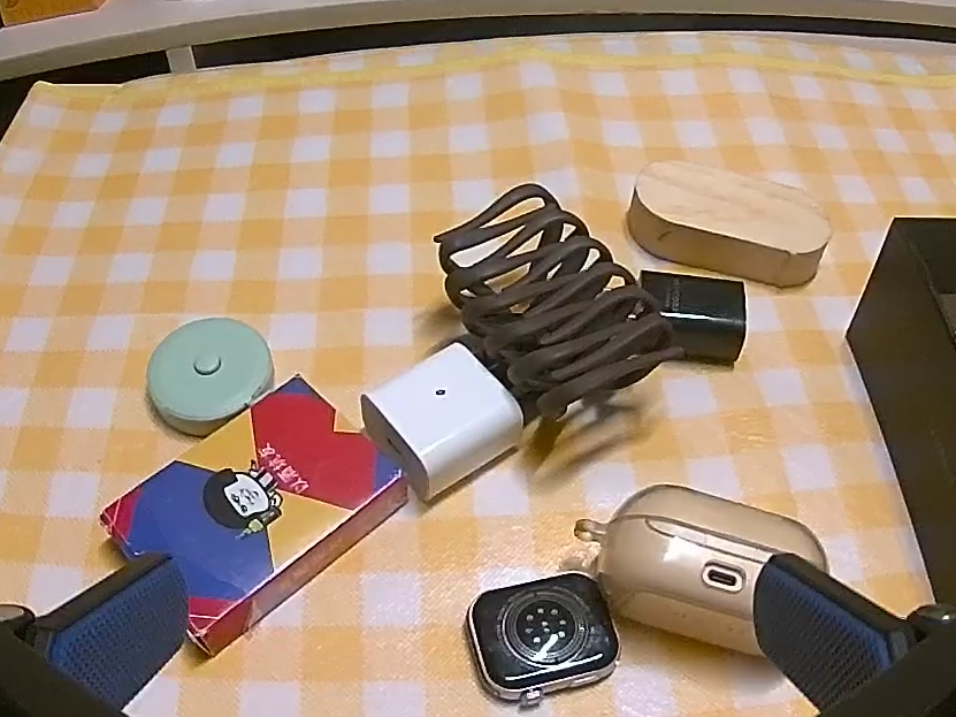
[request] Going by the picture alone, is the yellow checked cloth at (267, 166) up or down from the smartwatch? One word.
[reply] up
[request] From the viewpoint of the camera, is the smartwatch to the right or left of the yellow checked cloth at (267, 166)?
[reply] right
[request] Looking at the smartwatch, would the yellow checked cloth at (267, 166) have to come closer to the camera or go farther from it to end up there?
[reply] closer
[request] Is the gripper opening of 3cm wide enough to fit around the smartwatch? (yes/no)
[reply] no
